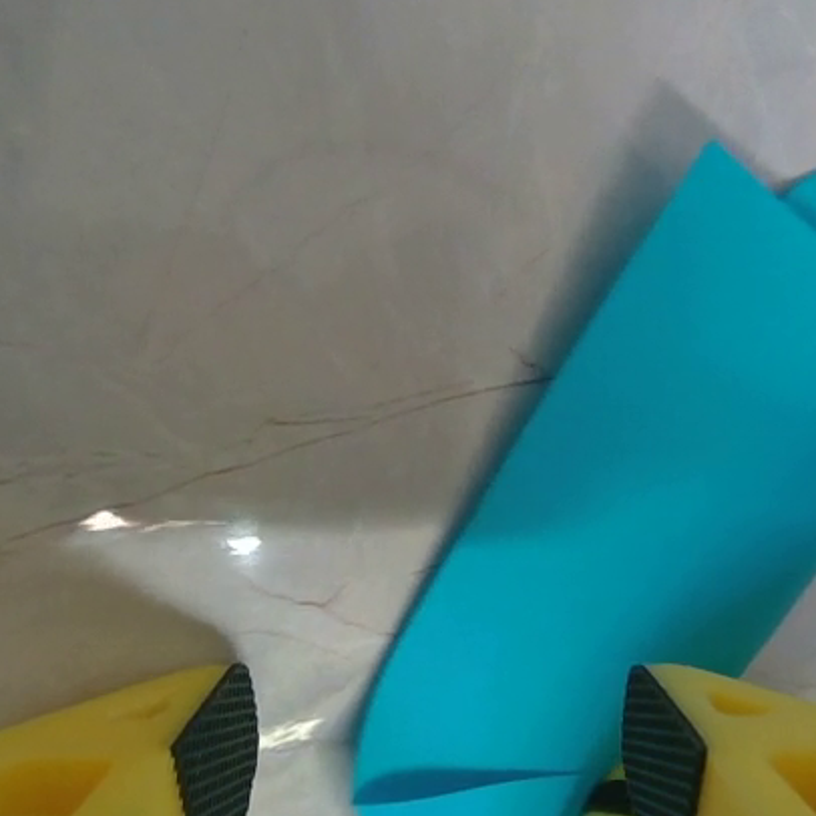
How far ahead of the fingertips is the teal paper at <744, 392>, measured along the gripper's pointing direction? 47 millimetres.
To get the tool pointing straight at the teal paper at <744, 392>, which way do I go and by how much? Right: 50 millimetres; up: 19 millimetres.
